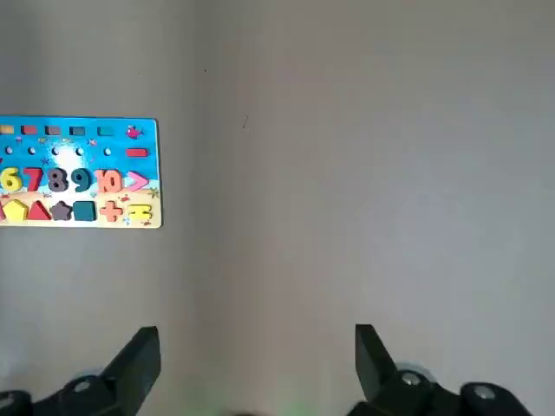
**Question:** Which one is less deep in the scene, the point at <434, 137> or the point at <161, 393>?
**Answer:** the point at <434, 137>

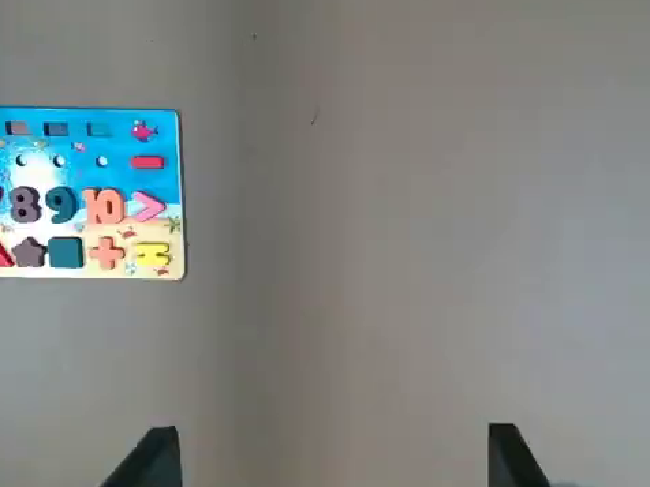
**Question:** Which one is less deep in the scene, the point at <404, 34> or the point at <26, 319>?
**Answer:** the point at <404, 34>

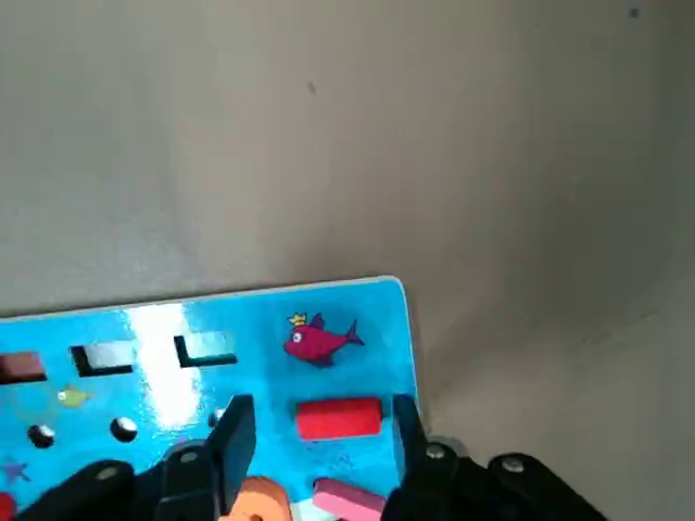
**Question:** Which one is less deep in the scene, the point at <22, 234> or the point at <351, 80>?
**Answer:** the point at <351, 80>

